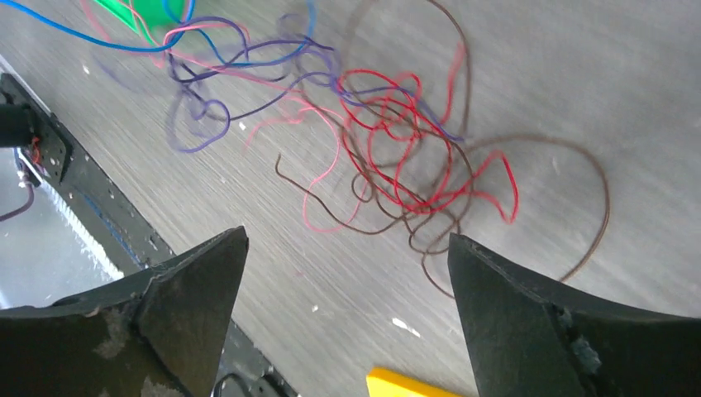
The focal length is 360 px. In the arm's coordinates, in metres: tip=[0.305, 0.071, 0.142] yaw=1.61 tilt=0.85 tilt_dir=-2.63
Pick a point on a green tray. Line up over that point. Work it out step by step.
Green tray: at (159, 16)
Spot straight below the gripper: (431, 198)
Gap right in the image ≈ -0.256 m
Gap up in the image ≈ 0.158 m
Image right, in the arm's axes = (cos(yaw), sin(yaw)) = (cos(1.61), sin(1.61)) = (-0.039, 0.999)
Image up, in the arm's axes = (-sin(yaw), cos(yaw)) = (-0.999, -0.039)
Move = gap right × image right + gap up × image up = -0.256 × (-0.039, 0.999) + 0.158 × (-0.999, -0.039) = (-0.148, -0.262) m
Goal = tip + move = (0.305, 0.071) + (-0.148, -0.262) = (0.157, -0.191) m
Distance to move = √((-0.148)² + (-0.262)²) = 0.301 m
Already lined up (within 0.02 m)? 0.301 ≥ 0.02, so no
